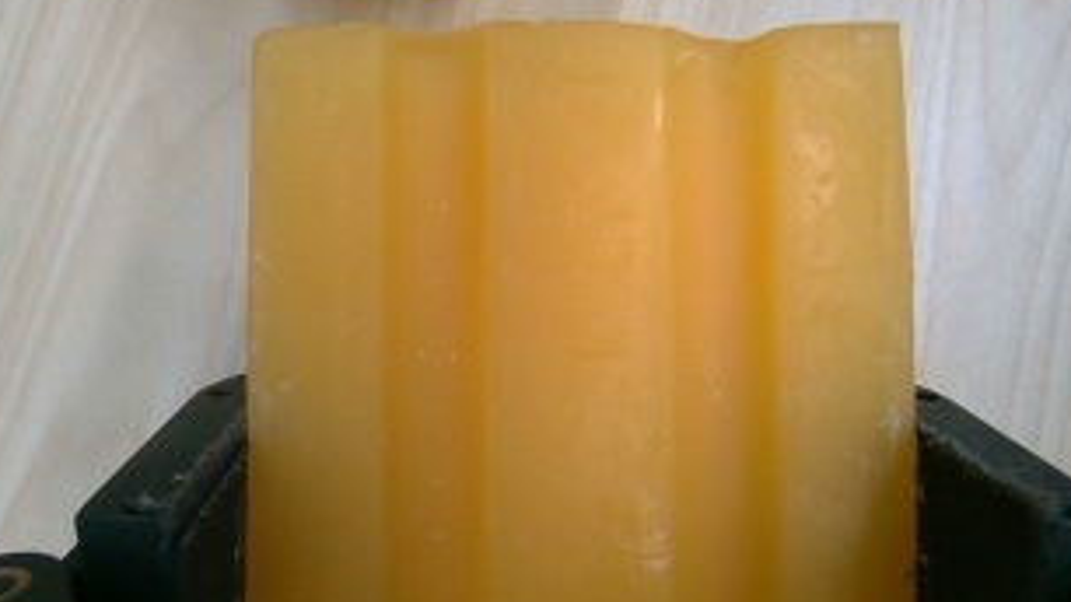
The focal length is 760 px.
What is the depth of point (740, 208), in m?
0.077
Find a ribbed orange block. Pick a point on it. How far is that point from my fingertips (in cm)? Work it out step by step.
Where the fingertips would meet: pixel (558, 418), depth ≈ 11.4 cm
Ribbed orange block: pixel (582, 435), depth ≈ 7.3 cm
Forward = object depth - fingertip depth = 7.3 - 11.4 = -4.1 cm
Right of the fingertips ≈ -0.1 cm
Down from the fingertips ≈ -0.1 cm
Total distance = sqrt(forward^2 + right^2 + down^2) = sqrt((-4.1)^2 + (-0.1)^2 + (-0.1)^2) = 4.1 cm
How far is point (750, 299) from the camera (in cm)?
7.6
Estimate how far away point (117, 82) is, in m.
0.175
